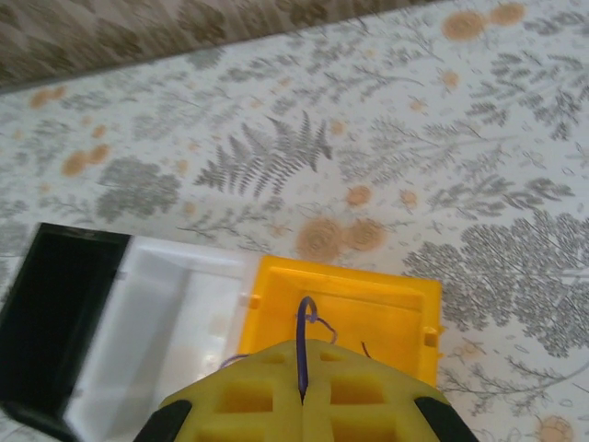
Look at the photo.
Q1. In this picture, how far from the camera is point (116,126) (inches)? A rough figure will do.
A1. It's 19 in away.

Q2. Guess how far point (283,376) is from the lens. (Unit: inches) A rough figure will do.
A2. Roughly 3 in from the viewpoint.

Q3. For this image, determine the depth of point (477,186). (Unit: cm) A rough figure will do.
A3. I'd say 30 cm.

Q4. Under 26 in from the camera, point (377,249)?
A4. yes

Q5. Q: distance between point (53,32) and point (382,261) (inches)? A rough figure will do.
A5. Close to 22 in.

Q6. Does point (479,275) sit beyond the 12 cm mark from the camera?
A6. yes

